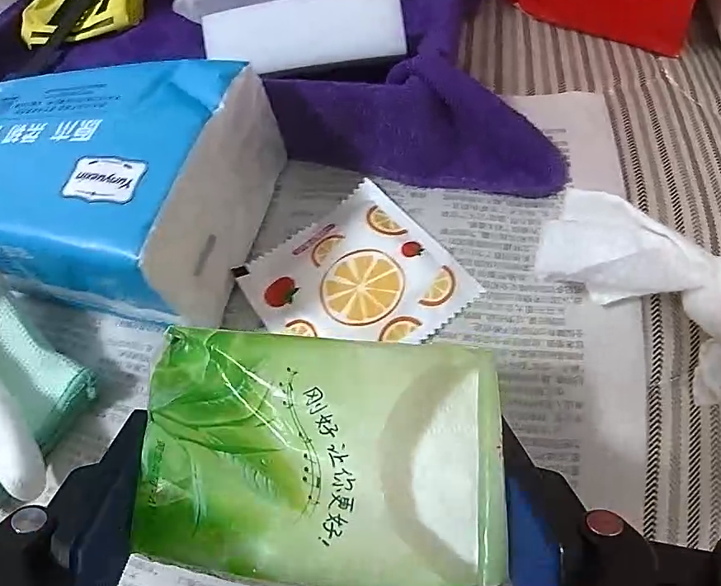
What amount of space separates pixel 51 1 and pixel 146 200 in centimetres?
31.1

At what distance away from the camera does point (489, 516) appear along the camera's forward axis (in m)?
0.09

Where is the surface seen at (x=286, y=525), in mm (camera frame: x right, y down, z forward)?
(-13, 44, 88)

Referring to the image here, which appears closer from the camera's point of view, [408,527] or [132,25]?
[408,527]

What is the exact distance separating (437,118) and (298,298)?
0.264 ft

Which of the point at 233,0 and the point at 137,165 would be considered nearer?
the point at 137,165

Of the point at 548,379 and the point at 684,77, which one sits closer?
the point at 548,379

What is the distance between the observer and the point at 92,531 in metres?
0.07

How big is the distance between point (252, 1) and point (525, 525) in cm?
29.8

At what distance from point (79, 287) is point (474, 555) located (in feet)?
0.46

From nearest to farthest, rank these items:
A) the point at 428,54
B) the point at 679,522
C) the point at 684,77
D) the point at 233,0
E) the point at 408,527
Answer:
the point at 408,527
the point at 679,522
the point at 428,54
the point at 684,77
the point at 233,0

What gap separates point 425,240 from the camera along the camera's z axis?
17.8 centimetres

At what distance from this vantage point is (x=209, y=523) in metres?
0.09

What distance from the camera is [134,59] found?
25.9 centimetres

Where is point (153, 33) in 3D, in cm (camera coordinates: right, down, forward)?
(-12.7, -16.4, 27.0)

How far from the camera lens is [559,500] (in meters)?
0.08

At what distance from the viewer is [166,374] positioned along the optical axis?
101 millimetres

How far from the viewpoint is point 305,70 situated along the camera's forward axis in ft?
0.61

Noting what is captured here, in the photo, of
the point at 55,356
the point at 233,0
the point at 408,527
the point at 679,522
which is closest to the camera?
the point at 408,527

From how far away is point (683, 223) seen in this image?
17.4cm

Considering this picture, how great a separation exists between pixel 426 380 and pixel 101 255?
90 mm

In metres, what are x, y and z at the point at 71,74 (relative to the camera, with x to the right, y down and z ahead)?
(-0.114, -0.088, 0.166)
